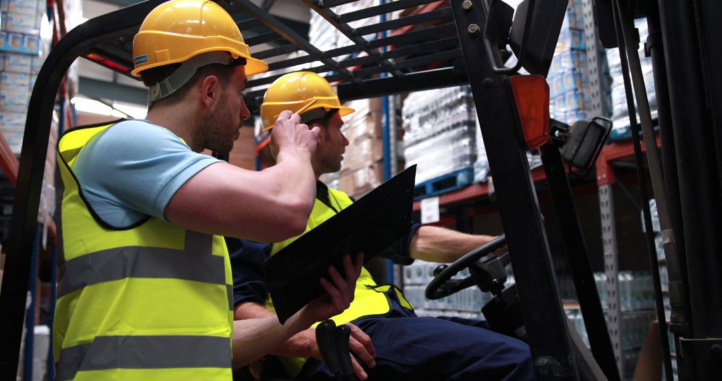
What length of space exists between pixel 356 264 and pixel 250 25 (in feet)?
2.73

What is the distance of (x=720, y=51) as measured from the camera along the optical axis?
50.3 inches

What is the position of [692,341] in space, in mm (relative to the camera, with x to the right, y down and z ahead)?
(677, 308, 1247)

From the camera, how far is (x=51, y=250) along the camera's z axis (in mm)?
7867

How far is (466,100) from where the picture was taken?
15.1ft

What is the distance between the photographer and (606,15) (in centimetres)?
175

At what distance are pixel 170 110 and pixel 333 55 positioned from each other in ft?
2.07

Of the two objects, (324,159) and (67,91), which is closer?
(324,159)

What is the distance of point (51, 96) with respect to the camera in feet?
5.35

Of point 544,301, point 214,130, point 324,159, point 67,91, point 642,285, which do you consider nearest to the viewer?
point 544,301

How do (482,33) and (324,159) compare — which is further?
(324,159)

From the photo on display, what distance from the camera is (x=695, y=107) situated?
1.29m

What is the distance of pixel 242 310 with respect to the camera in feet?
6.52

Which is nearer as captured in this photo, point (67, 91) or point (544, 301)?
point (544, 301)

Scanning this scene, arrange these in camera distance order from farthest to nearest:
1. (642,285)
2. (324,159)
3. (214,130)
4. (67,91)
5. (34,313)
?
(67,91) > (34,313) > (642,285) > (324,159) > (214,130)

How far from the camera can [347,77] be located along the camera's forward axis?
7.26ft

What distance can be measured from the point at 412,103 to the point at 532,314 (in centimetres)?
416

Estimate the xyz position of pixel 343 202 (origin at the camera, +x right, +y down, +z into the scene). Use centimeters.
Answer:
(-7, 5, 255)

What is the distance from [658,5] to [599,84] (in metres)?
2.21

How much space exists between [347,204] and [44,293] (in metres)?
6.04

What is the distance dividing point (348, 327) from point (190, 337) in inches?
16.7

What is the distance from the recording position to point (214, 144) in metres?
1.58

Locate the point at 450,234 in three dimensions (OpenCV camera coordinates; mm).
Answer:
(374, 185, 2537)
